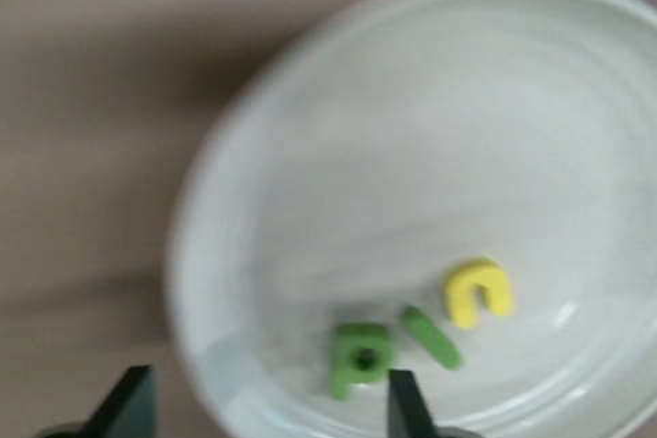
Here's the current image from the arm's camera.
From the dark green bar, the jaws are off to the left as seen in the photo.
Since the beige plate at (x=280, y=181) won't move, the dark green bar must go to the left in the image to meet it.
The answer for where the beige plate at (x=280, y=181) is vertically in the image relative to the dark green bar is up.
